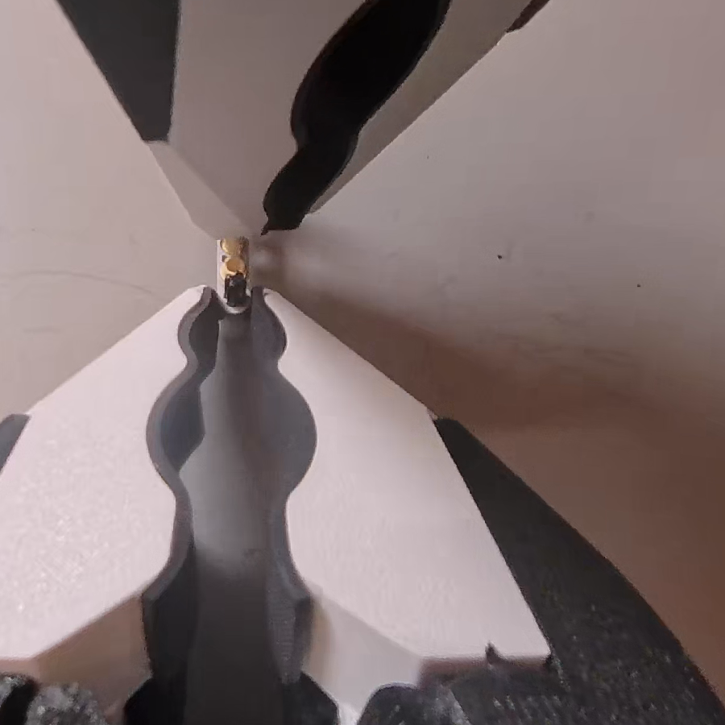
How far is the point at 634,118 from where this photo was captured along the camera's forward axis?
0.217m

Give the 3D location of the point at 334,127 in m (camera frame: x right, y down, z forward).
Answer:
(-0.006, -0.039, 0.108)

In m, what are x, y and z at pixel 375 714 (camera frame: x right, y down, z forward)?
(0.000, 0.032, 0.061)

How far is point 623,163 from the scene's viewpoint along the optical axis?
209 mm

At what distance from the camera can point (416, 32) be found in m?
0.094

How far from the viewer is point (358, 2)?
74mm

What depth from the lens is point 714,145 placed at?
22.3 cm

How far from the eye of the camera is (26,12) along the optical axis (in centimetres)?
16.1

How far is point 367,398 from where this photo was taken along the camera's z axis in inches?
4.02

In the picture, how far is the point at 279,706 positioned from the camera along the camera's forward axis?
0.134 meters

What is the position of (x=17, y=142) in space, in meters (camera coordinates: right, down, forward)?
(-0.089, -0.057, 0.150)

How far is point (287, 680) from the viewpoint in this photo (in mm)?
128
